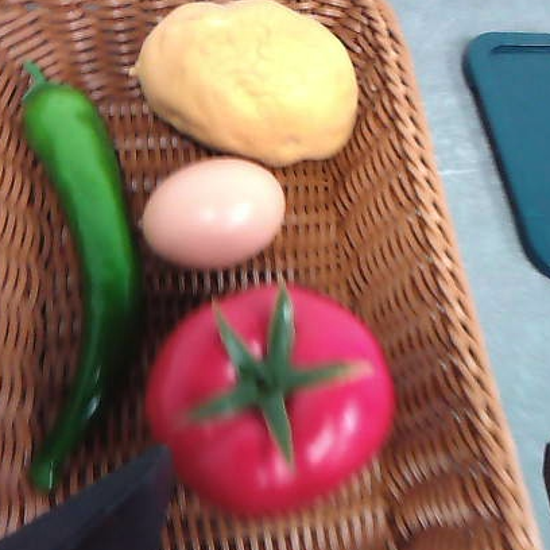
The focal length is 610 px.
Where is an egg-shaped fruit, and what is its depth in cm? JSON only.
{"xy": [213, 210], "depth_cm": 24.9}
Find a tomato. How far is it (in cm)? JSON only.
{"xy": [270, 396], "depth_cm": 19.2}
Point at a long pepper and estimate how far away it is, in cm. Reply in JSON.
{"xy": [88, 271], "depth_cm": 24.1}
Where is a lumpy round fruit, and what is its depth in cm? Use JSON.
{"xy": [251, 77], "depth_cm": 25.3}
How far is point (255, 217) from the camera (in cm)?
25.6
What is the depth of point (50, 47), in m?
0.280
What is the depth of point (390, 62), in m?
0.280
